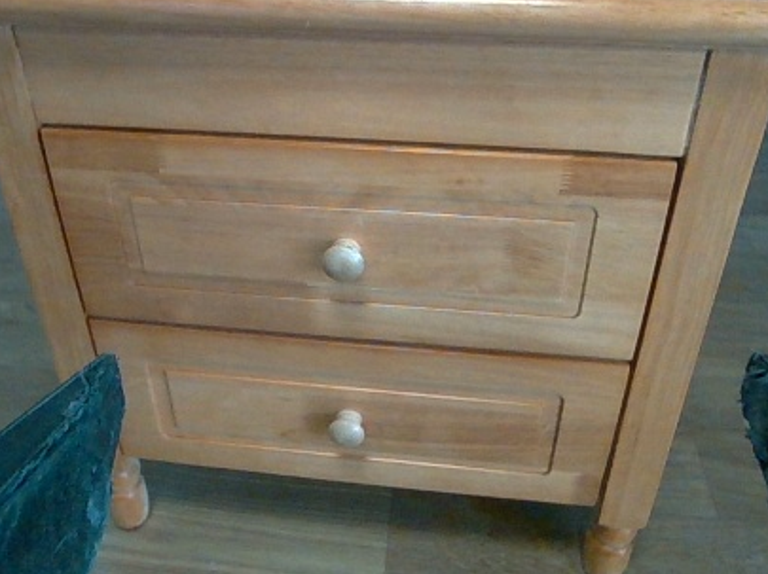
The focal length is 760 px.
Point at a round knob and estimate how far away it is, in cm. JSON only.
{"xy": [342, 260], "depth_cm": 44.9}
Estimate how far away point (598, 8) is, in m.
0.36
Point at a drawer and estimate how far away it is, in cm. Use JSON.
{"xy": [484, 251], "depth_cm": 45.2}
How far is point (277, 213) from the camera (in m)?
0.46
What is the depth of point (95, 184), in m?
0.47
